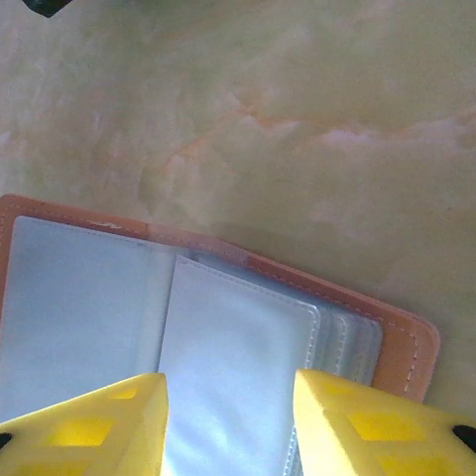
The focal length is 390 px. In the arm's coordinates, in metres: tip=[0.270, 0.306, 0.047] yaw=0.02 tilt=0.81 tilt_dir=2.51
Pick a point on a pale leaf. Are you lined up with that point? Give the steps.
Pale leaf: at (241, 338)
Where the gripper would land, going straight down: (266, 373)
Offset right in the image ≈ -0.008 m
Offset up in the image ≈ 0.008 m
Image right, in the arm's axes = (cos(yaw), sin(yaw)) = (cos(0.02), sin(0.02)) = (1.000, 0.020)
Image up, in the arm's axes = (-sin(yaw), cos(yaw)) = (-0.020, 1.000)
Move = offset right · image right + offset up · image up = -0.008 · (1.000, 0.020) + 0.008 · (-0.020, 1.000) = (-0.008, 0.008) m
New position = tip + move = (0.270, 0.306) + (-0.008, 0.008) = (0.262, 0.314) m
Distance to move = √((-0.008)² + 0.008²) = 0.011 m
Lined up (within 0.02 m)? 0.011 < 0.02, so yes
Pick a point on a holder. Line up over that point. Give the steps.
Holder: at (73, 308)
Where the gripper would land, going straight down: (266, 373)
Offset right in the image ≈ -0.077 m
Offset up in the image ≈ 0.013 m
Image right, in the arm's axes = (cos(yaw), sin(yaw)) = (cos(0.02), sin(0.02)) = (1.000, 0.020)
Image up, in the arm's axes = (-sin(yaw), cos(yaw)) = (-0.020, 1.000)
Move = offset right · image right + offset up · image up = -0.077 · (1.000, 0.020) + 0.013 · (-0.020, 1.000) = (-0.077, 0.011) m
New position = tip + move = (0.270, 0.306) + (-0.077, 0.011) = (0.193, 0.317) m
Distance to move = √((-0.077)² + 0.011²) = 0.078 m
Lined up to begin with (within 0.02 m)? 0.078 ≥ 0.02, so no
